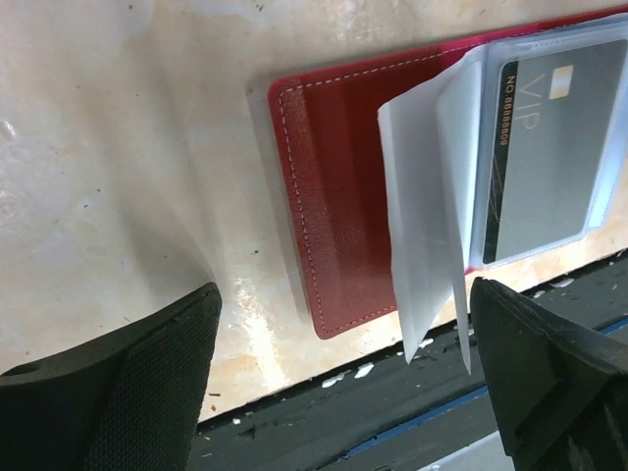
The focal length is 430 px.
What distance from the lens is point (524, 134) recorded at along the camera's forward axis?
0.499ft

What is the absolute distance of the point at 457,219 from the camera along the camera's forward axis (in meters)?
0.155

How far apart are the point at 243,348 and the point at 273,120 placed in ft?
0.312

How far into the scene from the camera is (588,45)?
140 mm

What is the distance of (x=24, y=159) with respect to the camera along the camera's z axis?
0.118 metres

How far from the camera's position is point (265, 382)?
7.55 inches

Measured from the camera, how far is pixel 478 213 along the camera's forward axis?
0.546ft

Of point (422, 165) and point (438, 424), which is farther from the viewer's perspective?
point (438, 424)

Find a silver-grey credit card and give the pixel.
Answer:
(549, 146)

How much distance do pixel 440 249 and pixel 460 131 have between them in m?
0.045

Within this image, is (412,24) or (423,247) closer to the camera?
(412,24)

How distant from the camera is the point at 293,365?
19.2 cm

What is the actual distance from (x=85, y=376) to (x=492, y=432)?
28.4 cm

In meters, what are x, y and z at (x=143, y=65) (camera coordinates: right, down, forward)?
(-0.044, -0.045, 0.115)

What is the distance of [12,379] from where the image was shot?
6.6 centimetres

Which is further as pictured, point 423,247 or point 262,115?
point 423,247

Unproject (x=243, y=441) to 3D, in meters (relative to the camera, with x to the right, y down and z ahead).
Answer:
(-0.033, 0.098, 0.205)

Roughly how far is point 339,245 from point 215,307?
2.03 inches
